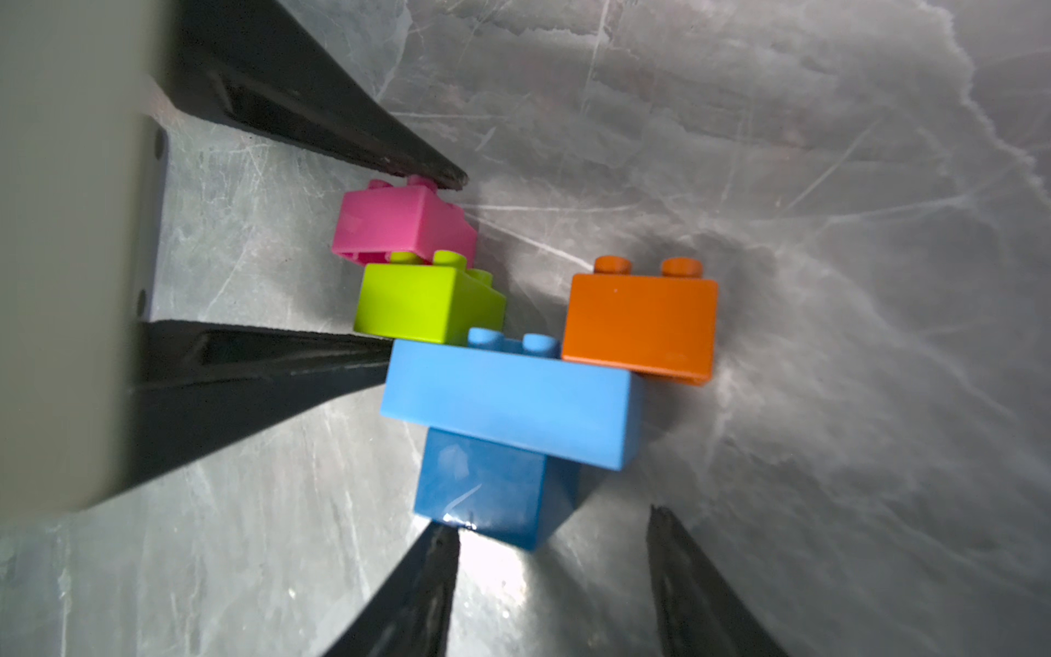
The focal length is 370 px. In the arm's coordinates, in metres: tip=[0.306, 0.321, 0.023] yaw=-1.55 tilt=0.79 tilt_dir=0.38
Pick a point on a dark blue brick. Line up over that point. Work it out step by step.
Dark blue brick: pixel (483, 490)
Spot straight below the gripper: (545, 529)
Offset right in the picture ~ -0.007 m
Offset up in the picture ~ 0.012 m
Picture right, in the arm's axes = (cos(yaw), sin(yaw)) = (cos(-1.55), sin(-1.55)) = (0.021, -1.000)
Picture up, in the arm's axes = (-sin(yaw), cos(yaw)) = (1.000, 0.021)
Move = offset right * picture right + offset up * picture up = -0.007 * (0.021, -1.000) + 0.012 * (1.000, 0.021) = (0.012, 0.007) m
New position = tip + move = (0.306, 0.321) + (0.012, 0.007) = (0.318, 0.328) m
Length of the move = sqrt(0.012**2 + 0.007**2) = 0.014 m
Lined up to begin with (within 0.02 m)? 0.014 < 0.02, so yes
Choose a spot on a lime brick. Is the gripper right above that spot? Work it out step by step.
Lime brick: pixel (427, 302)
Spot straight below the gripper: (545, 529)
Offset right in the picture ~ -0.024 m
Offset up in the picture ~ 0.053 m
Picture right, in the arm's axes = (cos(yaw), sin(yaw)) = (cos(-1.55), sin(-1.55)) = (0.021, -1.000)
Picture up, in the arm's axes = (-sin(yaw), cos(yaw)) = (1.000, 0.021)
Move = offset right * picture right + offset up * picture up = -0.024 * (0.021, -1.000) + 0.053 * (1.000, 0.021) = (0.052, 0.025) m
New position = tip + move = (0.306, 0.321) + (0.052, 0.025) = (0.358, 0.346) m
Length of the move = sqrt(0.052**2 + 0.025**2) = 0.058 m
Lined up (within 0.02 m)? 0.058 >= 0.02, so no
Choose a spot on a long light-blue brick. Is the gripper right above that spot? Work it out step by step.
Long light-blue brick: pixel (512, 410)
Spot straight below the gripper: (545, 529)
Offset right in the picture ~ 0.001 m
Offset up in the picture ~ 0.027 m
Picture right, in the arm's axes = (cos(yaw), sin(yaw)) = (cos(-1.55), sin(-1.55)) = (0.021, -1.000)
Picture up, in the arm's axes = (-sin(yaw), cos(yaw)) = (1.000, 0.021)
Move = offset right * picture right + offset up * picture up = 0.001 * (0.021, -1.000) + 0.027 * (1.000, 0.021) = (0.027, 0.000) m
New position = tip + move = (0.306, 0.321) + (0.027, 0.000) = (0.333, 0.321) m
Length of the move = sqrt(0.027**2 + 0.000**2) = 0.027 m
Lined up (within 0.02 m)? 0.027 >= 0.02, so no
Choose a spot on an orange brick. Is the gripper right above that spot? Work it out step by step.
Orange brick: pixel (640, 318)
Spot straight below the gripper: (545, 529)
Offset right in the picture ~ 0.028 m
Offset up in the picture ~ 0.045 m
Picture right, in the arm's axes = (cos(yaw), sin(yaw)) = (cos(-1.55), sin(-1.55)) = (0.021, -1.000)
Picture up, in the arm's axes = (-sin(yaw), cos(yaw)) = (1.000, 0.021)
Move = offset right * picture right + offset up * picture up = 0.028 * (0.021, -1.000) + 0.045 * (1.000, 0.021) = (0.046, -0.027) m
New position = tip + move = (0.306, 0.321) + (0.046, -0.027) = (0.352, 0.294) m
Length of the move = sqrt(0.046**2 + (-0.027)**2) = 0.053 m
Lined up (within 0.02 m)? 0.053 >= 0.02, so no
